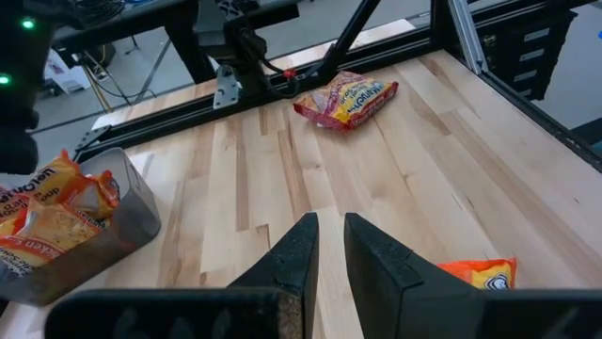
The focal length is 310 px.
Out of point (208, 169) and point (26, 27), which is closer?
point (26, 27)

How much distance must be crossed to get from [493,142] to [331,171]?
8.13 inches

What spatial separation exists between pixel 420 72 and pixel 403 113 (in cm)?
11.8

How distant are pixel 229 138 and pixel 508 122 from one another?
419 mm

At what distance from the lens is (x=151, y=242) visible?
0.41 meters

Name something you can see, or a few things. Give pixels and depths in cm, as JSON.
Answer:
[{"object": "red packet", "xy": [347, 98], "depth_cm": 46.7}]

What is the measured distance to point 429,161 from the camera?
0.38m

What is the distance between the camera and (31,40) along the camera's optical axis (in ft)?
0.86

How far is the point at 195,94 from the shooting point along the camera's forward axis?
677 mm

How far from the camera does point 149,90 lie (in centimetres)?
290.2

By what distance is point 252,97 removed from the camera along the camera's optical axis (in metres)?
0.57

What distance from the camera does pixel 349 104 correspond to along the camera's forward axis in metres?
0.46

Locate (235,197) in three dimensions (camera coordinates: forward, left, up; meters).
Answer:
(0.428, 0.095, -0.035)

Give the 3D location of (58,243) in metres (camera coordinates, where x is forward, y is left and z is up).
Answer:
(0.341, 0.277, -0.080)

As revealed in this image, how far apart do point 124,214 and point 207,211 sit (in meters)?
0.10

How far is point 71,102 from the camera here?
3241 millimetres

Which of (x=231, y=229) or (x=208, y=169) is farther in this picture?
(x=208, y=169)

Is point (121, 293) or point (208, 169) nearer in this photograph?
point (121, 293)
